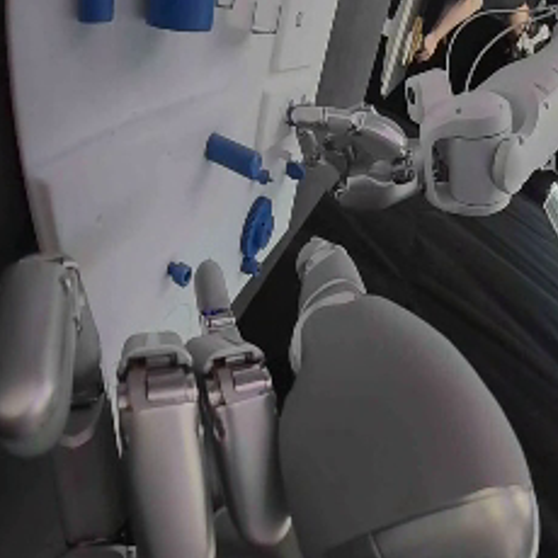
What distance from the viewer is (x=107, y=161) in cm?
13.6

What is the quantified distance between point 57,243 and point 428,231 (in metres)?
1.569

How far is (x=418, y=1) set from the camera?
4.914 ft

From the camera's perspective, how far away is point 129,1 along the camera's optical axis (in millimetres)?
120

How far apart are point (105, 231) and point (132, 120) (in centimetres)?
4.7

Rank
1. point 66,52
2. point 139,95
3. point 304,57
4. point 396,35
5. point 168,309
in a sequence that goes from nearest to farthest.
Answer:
point 66,52 → point 139,95 → point 168,309 → point 304,57 → point 396,35

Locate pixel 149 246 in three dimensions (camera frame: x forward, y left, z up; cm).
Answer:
(18.3, 7.6, 1.6)

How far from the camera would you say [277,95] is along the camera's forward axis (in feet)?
0.962

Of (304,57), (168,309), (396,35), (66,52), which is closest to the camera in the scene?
(66,52)

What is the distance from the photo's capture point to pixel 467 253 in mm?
1459

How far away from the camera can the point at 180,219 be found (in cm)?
20.7

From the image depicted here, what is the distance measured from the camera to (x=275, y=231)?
464 millimetres

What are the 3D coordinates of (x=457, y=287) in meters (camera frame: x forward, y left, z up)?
(1.240, -0.743, -0.023)

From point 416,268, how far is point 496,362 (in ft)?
1.416

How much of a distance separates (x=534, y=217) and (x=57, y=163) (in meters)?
3.390

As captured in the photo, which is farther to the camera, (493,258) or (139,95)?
(493,258)

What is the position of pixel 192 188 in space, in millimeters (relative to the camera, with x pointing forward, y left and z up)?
(205, 56, 47)

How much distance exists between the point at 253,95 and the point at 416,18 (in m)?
1.939

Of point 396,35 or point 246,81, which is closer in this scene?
point 246,81

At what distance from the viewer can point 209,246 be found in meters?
0.262

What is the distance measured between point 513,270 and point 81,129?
199.7 cm

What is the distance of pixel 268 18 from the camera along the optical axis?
20.0 cm

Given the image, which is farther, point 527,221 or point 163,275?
point 527,221
